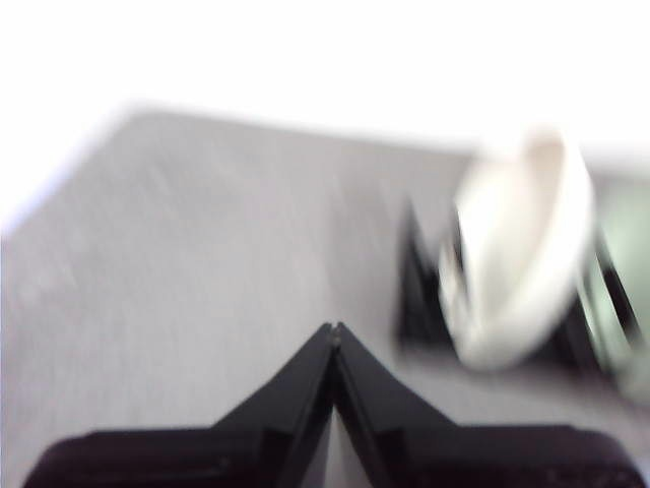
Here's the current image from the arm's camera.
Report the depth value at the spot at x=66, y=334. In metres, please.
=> 0.431 metres.
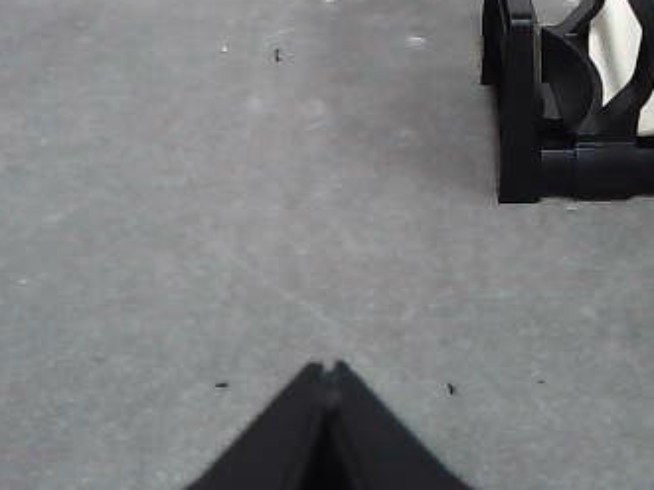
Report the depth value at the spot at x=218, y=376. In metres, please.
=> 0.290 metres.
